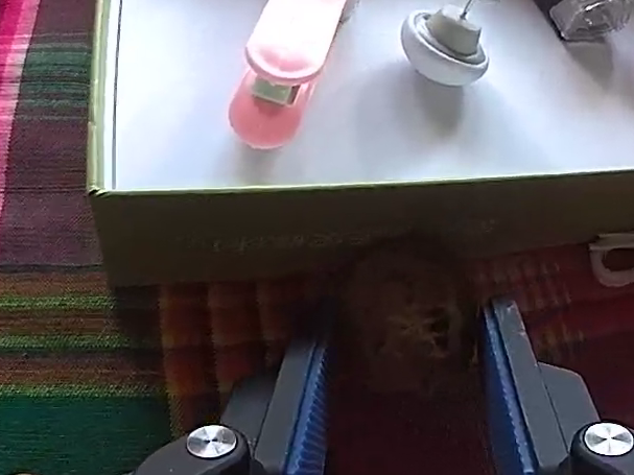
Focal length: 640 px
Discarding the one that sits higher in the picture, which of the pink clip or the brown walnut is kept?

The brown walnut.

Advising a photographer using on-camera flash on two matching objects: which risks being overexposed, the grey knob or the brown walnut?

The brown walnut.

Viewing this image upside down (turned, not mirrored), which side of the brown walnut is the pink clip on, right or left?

Right.

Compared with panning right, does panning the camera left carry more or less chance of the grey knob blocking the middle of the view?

Less.

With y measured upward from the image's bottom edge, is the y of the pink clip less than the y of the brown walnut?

No.

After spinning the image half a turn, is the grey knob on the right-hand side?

No.

